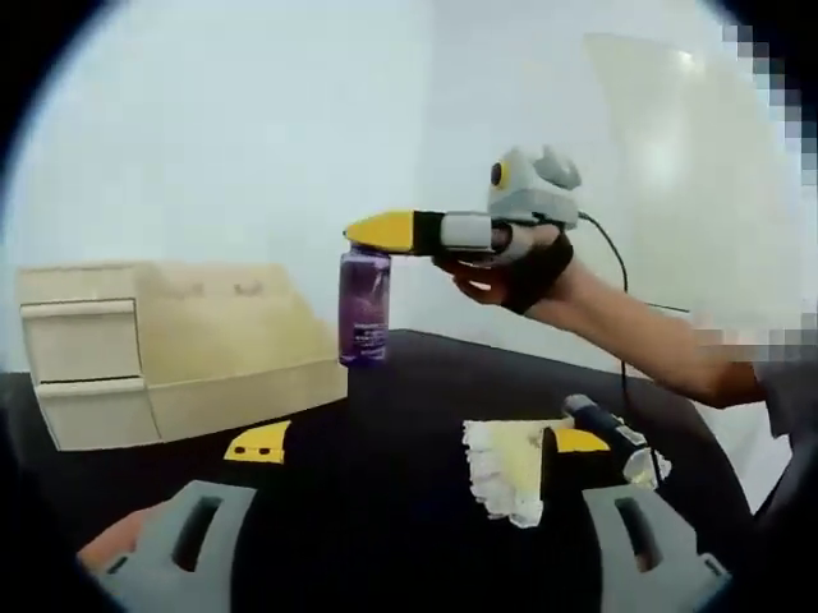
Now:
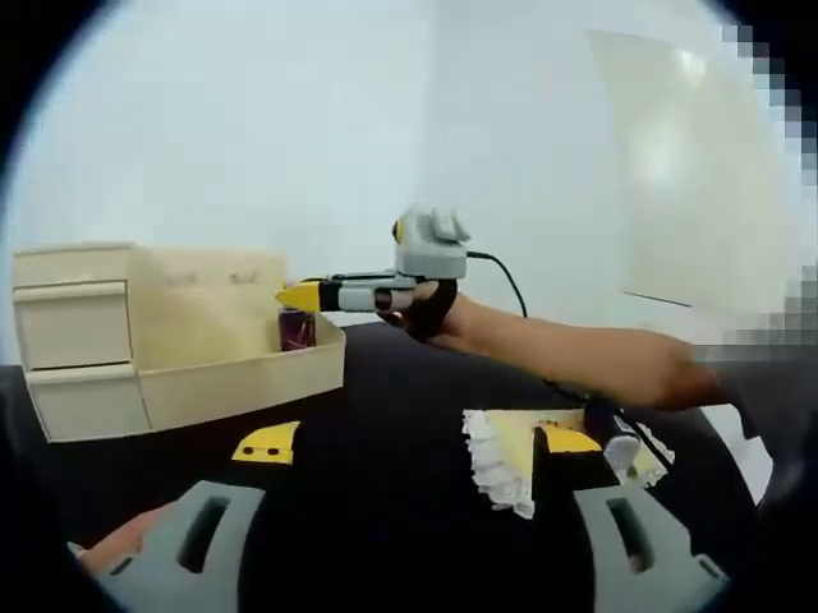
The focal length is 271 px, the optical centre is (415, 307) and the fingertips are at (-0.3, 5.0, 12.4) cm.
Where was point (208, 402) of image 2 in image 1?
[216, 413]
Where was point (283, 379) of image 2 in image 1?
[287, 390]
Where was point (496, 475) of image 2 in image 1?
[493, 486]
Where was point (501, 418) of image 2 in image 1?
[500, 428]
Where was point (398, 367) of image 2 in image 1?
[400, 378]
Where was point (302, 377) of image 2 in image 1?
[306, 388]
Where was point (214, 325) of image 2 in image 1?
[219, 337]
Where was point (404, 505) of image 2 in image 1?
[402, 513]
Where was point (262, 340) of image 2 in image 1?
[266, 351]
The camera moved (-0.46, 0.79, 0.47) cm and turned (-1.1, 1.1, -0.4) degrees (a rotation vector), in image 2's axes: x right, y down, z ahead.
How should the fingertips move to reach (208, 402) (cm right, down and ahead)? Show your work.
Same point in image 1: (216, 413)
Lens distortion: too large to triangulate
Depth ≈ 16.4 cm
Right of the camera ≈ -17.0 cm
Down from the camera ≈ 7.8 cm
Offset = (right, down, depth) − fingertips = (-17.0, 7.8, 16.4) − (-0.3, 5.0, 12.4) = (-16.7, 2.8, 4.0) cm
Would the fingertips close on that exact spot? no
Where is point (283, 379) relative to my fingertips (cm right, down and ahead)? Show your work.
Same point in image 1: (287, 390)
Lens distortion: too large to triangulate
Depth ≈ 22.4 cm
Right of the camera ≈ -12.3 cm
Down from the camera ≈ 6.7 cm
Offset = (right, down, depth) − fingertips = (-12.3, 6.7, 22.4) − (-0.3, 5.0, 12.4) = (-12.0, 1.7, 10.0) cm
Would the fingertips close on that exact spot? no
